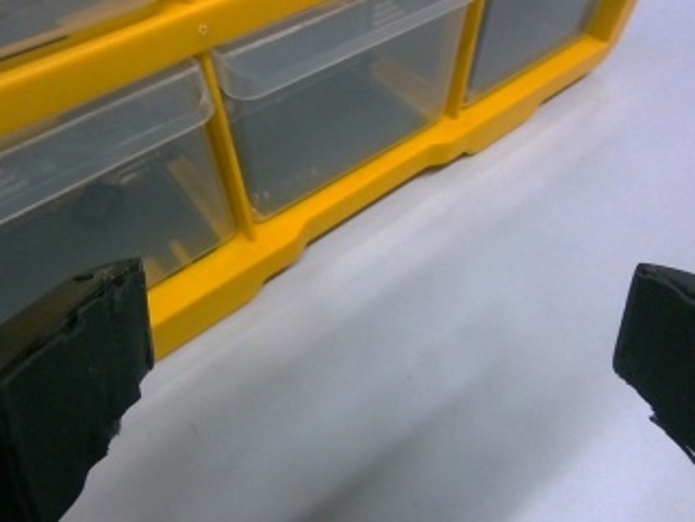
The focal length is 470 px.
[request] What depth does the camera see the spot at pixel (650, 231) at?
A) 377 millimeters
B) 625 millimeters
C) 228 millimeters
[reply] C
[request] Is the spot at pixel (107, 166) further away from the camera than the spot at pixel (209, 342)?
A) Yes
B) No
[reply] B
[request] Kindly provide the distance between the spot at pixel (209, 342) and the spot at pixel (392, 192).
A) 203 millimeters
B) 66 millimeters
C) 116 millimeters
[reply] C
